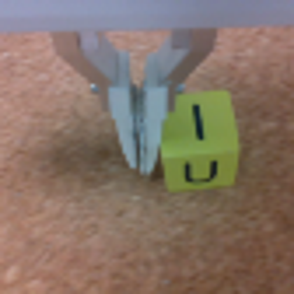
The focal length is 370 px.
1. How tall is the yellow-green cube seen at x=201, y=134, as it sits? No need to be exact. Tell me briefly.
The yellow-green cube seen at x=201, y=134 rises 0.03 m from the work surface.
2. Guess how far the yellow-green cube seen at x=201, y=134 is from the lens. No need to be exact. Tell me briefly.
The z-distance from the camera to the yellow-green cube seen at x=201, y=134 is 0.17 m.
